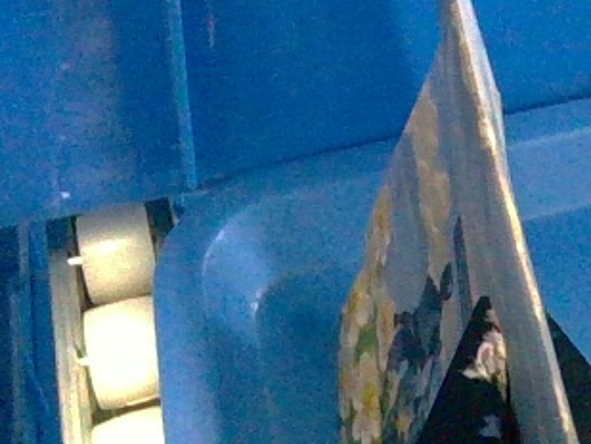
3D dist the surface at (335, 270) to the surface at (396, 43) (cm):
7.1
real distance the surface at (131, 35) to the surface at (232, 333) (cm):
8.2
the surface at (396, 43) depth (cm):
21.0
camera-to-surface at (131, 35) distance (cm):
18.8
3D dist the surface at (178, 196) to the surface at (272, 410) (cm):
6.5
